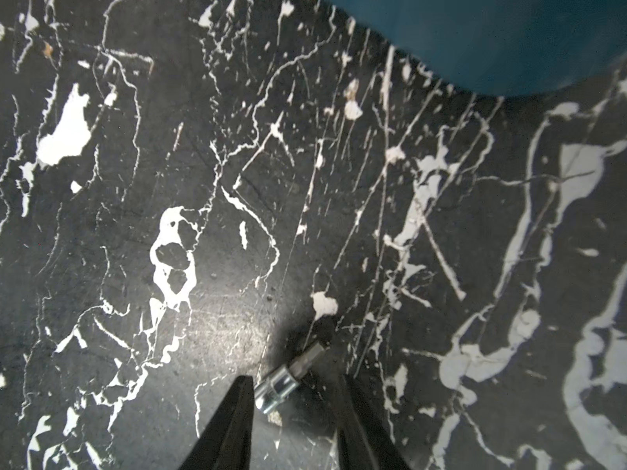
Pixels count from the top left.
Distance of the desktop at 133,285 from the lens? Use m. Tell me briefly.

Its depth is about 0.119 metres.

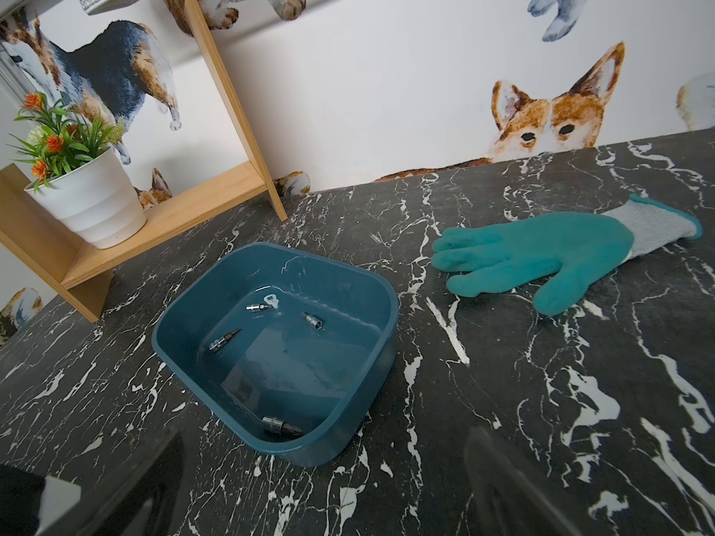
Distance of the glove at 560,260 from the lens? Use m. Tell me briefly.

Its depth is about 0.309 metres.

